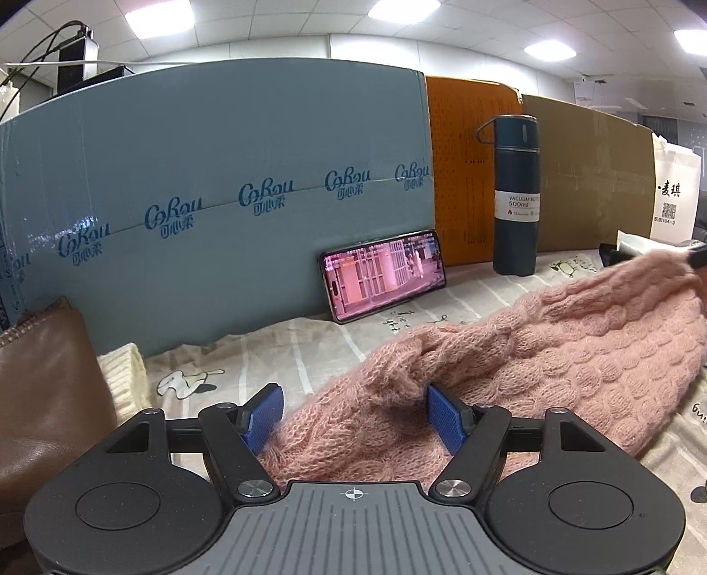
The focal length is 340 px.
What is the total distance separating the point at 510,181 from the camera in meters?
0.39

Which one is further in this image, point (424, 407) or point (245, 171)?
point (245, 171)

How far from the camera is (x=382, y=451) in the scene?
0.12 meters

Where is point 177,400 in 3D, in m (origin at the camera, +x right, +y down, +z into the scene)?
(-0.128, 0.080, 0.212)

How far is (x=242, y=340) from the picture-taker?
297 mm

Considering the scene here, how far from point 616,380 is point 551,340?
5.0cm

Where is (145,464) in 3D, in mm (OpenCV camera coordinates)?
(-48, 40, 59)

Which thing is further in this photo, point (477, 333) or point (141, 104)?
point (141, 104)

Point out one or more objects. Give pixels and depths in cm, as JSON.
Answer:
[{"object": "phone", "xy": [384, 274], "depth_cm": 36.5}, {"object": "orange board", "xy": [472, 172], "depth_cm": 44.0}, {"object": "grey-blue box", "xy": [210, 199], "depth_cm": 26.8}, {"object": "dark flask", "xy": [516, 197], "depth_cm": 39.5}]

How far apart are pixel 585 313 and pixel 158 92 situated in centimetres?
36.6

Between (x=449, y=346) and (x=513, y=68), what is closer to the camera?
(x=449, y=346)

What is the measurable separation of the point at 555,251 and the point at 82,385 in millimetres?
664

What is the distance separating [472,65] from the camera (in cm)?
379.8

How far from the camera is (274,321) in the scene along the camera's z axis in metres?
0.33

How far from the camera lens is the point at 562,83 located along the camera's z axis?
166.63 inches

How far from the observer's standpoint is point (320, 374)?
243mm

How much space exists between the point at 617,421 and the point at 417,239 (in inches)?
11.63

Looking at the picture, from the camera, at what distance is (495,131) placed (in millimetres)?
389
